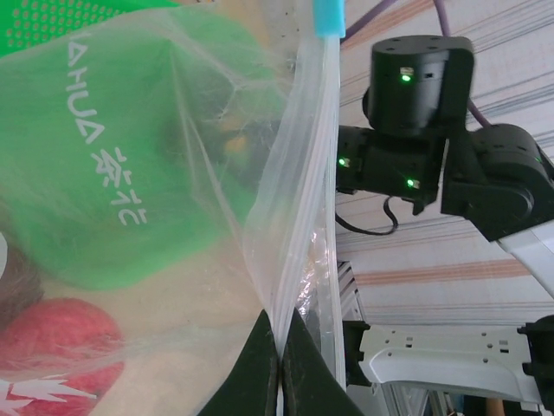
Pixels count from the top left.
I need to know: is the surface at (25, 105) over 87 mm from the camera? yep
I want to know how far the red food near (52, 339) is from the camera. Reply in plain English. Approximately 200 mm.
Guess how far the surface at (460, 171) is from the lens. Reply in plain English. Roughly 245 mm.
Looking at this photo, what's the depth of the surface at (70, 325)? Reply in plain English. About 204 mm from the camera.
